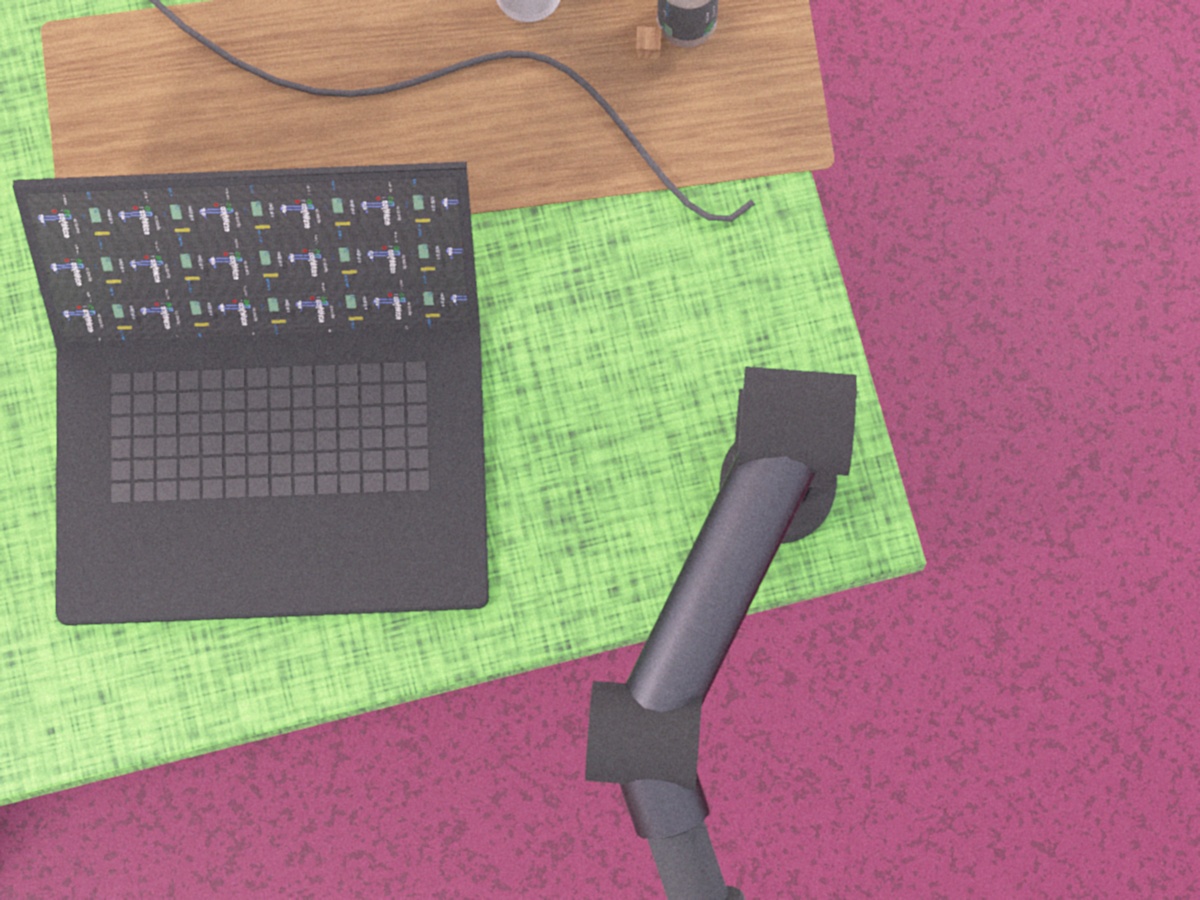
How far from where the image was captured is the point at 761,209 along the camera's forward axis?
2.768 m

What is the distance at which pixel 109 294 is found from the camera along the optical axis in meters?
2.666

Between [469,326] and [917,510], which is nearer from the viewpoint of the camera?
[469,326]

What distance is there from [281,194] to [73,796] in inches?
37.20

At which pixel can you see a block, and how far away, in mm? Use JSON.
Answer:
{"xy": [648, 42], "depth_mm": 2785}

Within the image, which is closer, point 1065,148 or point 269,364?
point 269,364

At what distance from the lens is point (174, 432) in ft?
8.878

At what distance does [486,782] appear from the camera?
3.281 meters

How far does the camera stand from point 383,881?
3255 millimetres

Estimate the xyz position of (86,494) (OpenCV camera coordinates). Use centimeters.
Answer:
(-42.5, 3.7, 269.3)

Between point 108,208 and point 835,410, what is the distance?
25.34 inches

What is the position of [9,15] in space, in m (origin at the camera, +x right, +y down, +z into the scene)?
(-0.512, -0.377, 2.820)

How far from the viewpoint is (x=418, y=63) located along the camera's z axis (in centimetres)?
280.3

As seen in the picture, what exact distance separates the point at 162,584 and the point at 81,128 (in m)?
0.412

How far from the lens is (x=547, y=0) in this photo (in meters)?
2.782

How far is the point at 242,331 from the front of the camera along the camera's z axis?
2715mm

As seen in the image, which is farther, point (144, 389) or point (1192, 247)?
point (1192, 247)

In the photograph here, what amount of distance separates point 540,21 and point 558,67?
48 millimetres
